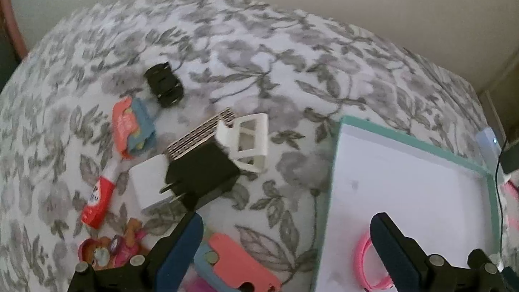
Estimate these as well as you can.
Query: If the box drawn around the black clip at [163, 83] is expanded until it covers the white clip at [245, 141] too, which vertical edge of the box stays where it was, the left or right one?
Result: left
Query: If a robot used the black clip at [163, 83]'s position as its estimate of where the white clip at [245, 141] is, which way would that estimate be off in the image, right or left?
Result: left
